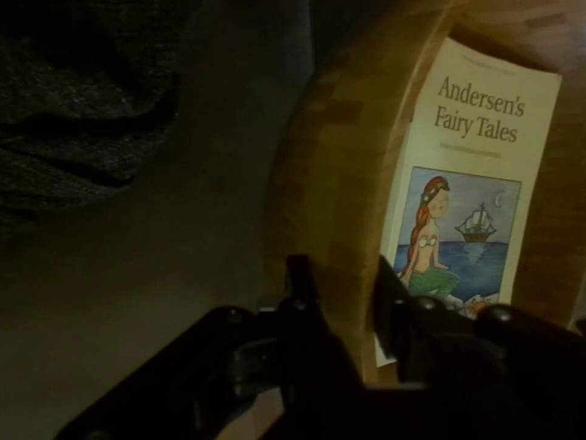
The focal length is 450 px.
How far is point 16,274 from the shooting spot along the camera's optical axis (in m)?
0.339

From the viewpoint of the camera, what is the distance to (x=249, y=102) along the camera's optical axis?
0.381 m

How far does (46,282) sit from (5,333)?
5.4 centimetres

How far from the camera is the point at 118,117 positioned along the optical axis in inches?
10.22

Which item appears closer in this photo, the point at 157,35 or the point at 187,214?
the point at 157,35

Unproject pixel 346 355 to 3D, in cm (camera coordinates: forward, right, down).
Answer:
(9.7, 1.1, 2.9)

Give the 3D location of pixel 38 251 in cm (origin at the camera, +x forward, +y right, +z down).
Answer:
(34.0, -20.1, 2.5)

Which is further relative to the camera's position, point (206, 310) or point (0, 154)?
point (206, 310)

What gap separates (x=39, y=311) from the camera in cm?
35.6

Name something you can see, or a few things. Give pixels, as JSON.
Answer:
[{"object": "book", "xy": [467, 165]}]

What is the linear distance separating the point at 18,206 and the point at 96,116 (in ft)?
0.271

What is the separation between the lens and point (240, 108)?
37.9 centimetres

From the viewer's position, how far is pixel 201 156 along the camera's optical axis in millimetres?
374

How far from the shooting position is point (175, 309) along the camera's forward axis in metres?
0.405

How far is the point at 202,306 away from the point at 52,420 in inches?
6.62

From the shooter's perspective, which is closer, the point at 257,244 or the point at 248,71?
the point at 248,71

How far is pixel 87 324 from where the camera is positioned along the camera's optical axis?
376mm
